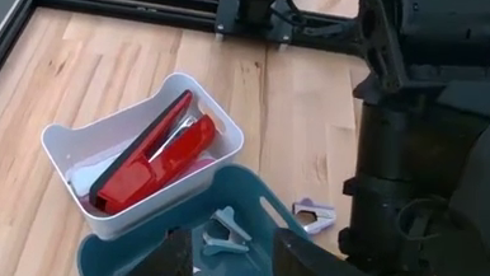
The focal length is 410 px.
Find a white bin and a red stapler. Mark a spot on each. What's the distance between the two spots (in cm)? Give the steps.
White bin: at (83, 146), depth ≈ 48.8 cm
Red stapler: at (141, 169), depth ≈ 43.3 cm
Offset in the image plane ≈ 8.2 cm
Depth offset = 48.8 − 43.3 = 5.5 cm
Total distance = √(offset in the image plane² + depth offset²) = √(8.2² + 5.5²) = 9.9 cm
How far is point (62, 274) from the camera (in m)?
0.445
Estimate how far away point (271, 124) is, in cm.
59.0
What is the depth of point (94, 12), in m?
0.689
